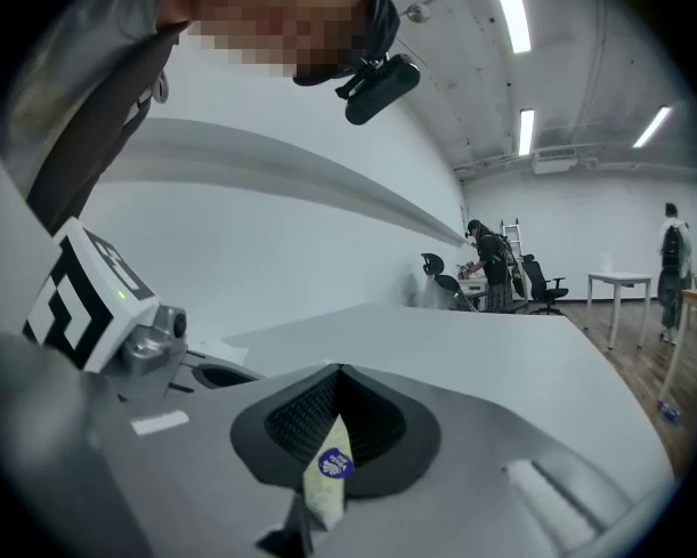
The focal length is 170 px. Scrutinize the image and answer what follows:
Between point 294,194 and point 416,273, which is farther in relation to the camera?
point 416,273

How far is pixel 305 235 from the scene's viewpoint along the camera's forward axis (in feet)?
2.659

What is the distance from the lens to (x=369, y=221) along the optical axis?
116.4 centimetres

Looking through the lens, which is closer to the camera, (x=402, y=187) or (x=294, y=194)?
(x=294, y=194)

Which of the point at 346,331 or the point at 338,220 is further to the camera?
the point at 338,220

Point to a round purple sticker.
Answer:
(333, 460)

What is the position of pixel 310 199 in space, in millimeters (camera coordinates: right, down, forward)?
(-194, -414, 836)

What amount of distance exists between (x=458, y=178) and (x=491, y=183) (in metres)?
0.898

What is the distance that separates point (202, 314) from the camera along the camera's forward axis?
49.6 cm

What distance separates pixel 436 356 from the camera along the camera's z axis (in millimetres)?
389

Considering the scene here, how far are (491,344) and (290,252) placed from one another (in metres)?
0.819

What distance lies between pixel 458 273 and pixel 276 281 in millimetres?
2564

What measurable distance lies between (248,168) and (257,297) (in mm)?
556

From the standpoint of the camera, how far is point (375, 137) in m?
1.027

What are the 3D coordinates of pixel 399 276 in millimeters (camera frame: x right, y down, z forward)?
(437, -20, 1433)

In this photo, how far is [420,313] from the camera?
0.760 meters

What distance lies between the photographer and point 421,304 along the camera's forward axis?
1.747m

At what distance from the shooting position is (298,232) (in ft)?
2.576
